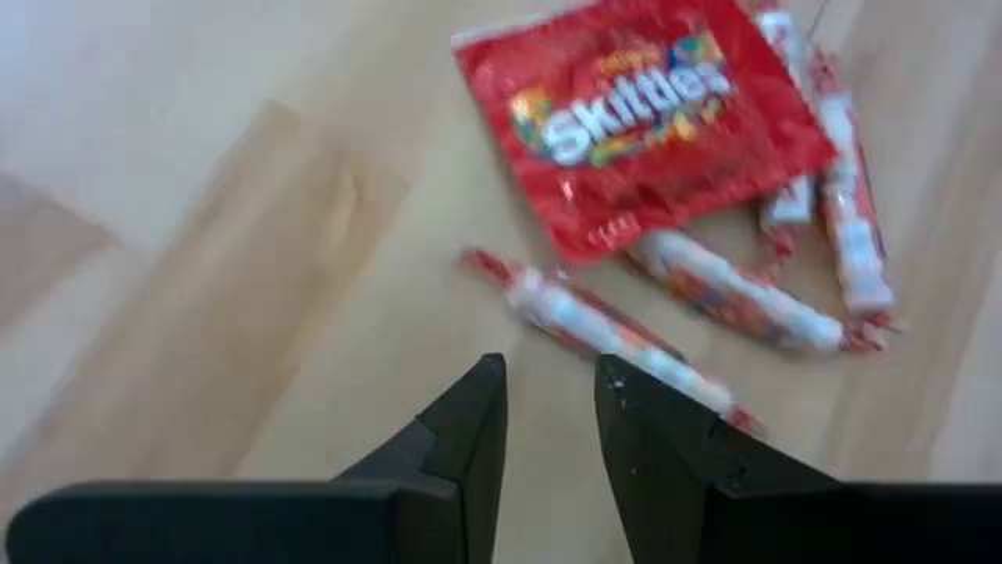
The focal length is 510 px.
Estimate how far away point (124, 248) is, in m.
0.120
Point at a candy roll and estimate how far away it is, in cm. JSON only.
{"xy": [565, 310], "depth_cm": 12.6}
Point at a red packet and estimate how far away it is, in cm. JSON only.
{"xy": [655, 127], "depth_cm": 13.2}
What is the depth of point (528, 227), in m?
0.136
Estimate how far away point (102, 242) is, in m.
0.119
